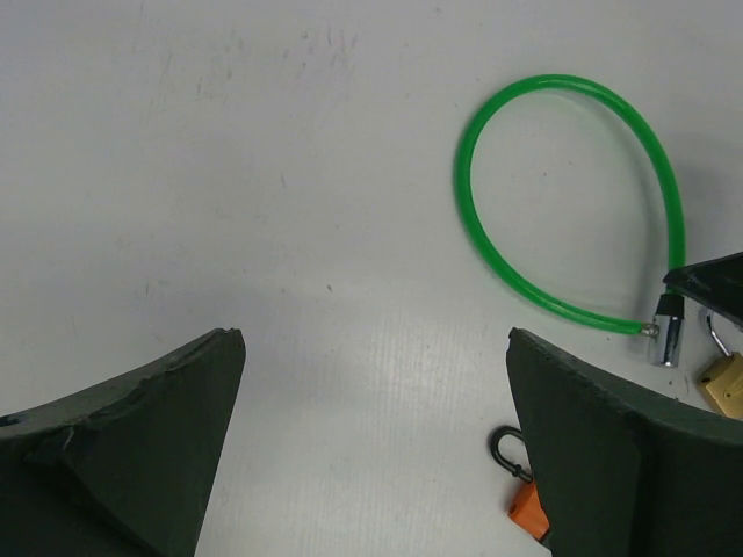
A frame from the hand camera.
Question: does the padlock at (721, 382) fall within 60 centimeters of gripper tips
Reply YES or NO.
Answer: YES

